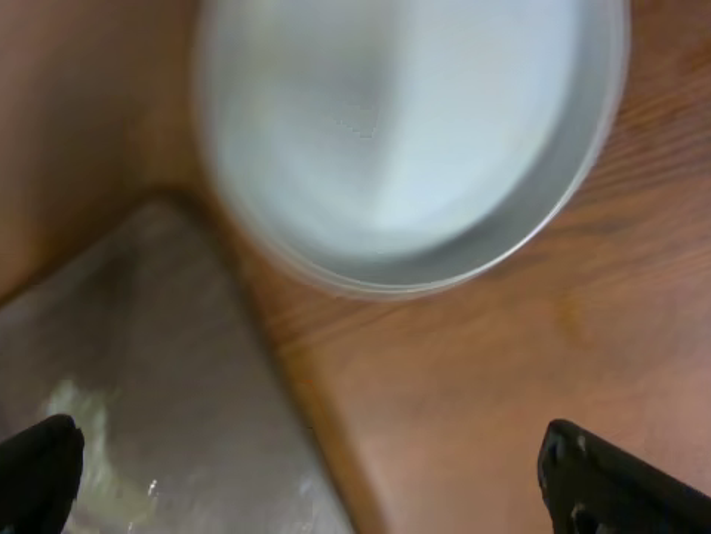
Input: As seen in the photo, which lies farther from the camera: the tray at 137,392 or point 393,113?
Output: the tray at 137,392
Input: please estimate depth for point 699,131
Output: 0.196 m
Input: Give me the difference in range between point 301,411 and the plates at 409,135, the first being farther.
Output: 0.074 m
